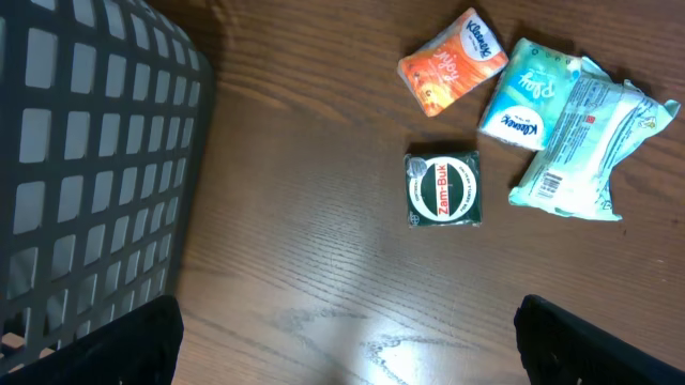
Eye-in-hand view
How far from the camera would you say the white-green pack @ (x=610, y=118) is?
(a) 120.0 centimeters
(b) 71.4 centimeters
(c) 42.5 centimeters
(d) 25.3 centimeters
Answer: d
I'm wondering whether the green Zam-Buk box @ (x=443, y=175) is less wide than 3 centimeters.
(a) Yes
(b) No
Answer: b
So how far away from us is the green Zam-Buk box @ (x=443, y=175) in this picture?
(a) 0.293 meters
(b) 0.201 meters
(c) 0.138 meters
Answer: a
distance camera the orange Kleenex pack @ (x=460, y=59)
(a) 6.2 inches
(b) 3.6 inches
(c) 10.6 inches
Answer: c
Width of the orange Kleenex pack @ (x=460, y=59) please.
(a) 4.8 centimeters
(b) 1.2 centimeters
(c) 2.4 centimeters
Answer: a
